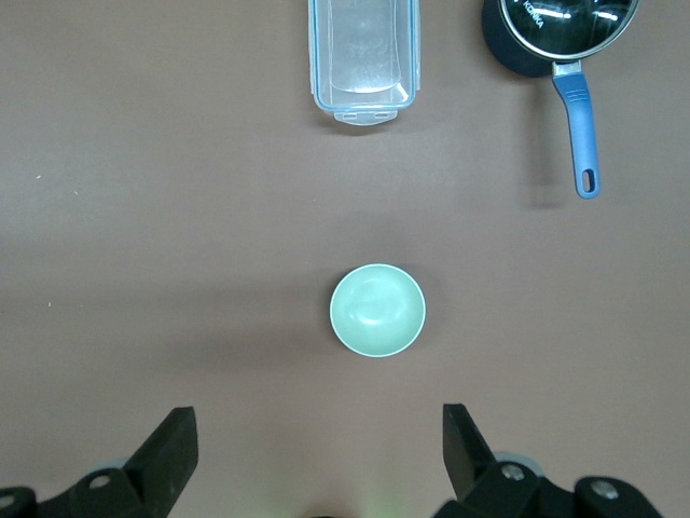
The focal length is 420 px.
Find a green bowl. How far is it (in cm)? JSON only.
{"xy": [377, 302], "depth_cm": 63.2}
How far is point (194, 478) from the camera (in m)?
0.674
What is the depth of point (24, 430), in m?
0.664
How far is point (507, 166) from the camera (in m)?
0.613
